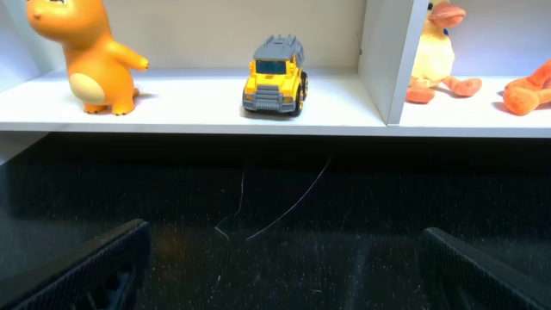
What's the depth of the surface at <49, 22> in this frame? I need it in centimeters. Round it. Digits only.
25
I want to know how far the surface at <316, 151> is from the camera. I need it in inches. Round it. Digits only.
16
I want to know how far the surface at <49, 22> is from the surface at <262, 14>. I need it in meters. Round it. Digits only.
0.27
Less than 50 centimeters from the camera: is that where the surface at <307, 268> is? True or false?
true
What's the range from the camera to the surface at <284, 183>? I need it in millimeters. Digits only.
358
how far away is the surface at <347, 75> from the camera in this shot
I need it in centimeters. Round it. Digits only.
42
